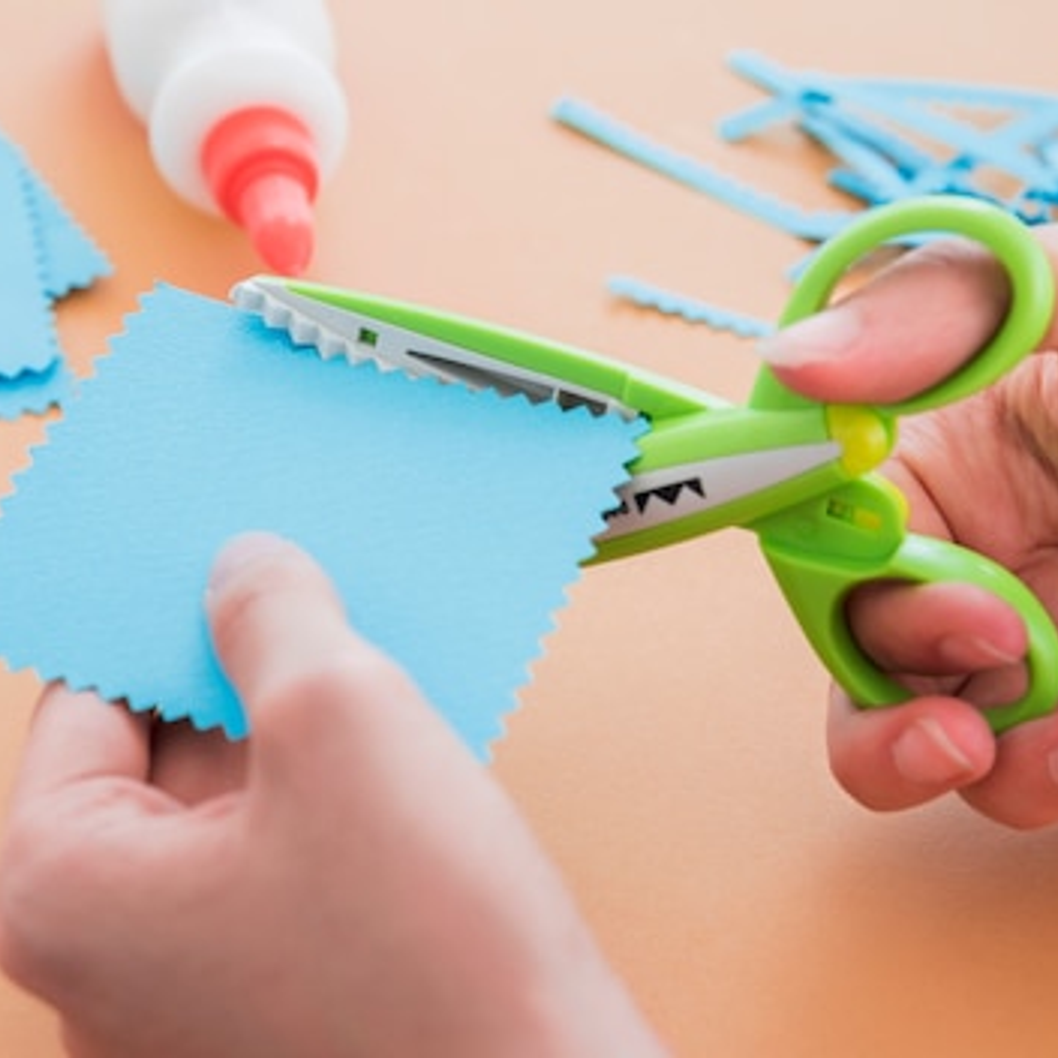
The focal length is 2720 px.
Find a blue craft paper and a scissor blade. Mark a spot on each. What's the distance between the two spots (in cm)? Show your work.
Blue craft paper: at (302, 473), depth: about 43.1 cm
Scissor blade: at (407, 347), depth: about 44.1 cm
Gap across the image: about 2.7 cm
Depth gap = 44.1 - 43.1 = 1.0 cm
Straight-line distance = sqrt(gap across the image^2 + depth gap^2) = sqrt(2.7^2 + 1.0^2) = 2.9 cm
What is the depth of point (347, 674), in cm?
36.8
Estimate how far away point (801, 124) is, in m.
0.610
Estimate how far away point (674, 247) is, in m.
0.574
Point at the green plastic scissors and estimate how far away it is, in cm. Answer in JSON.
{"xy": [746, 443], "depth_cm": 41.8}
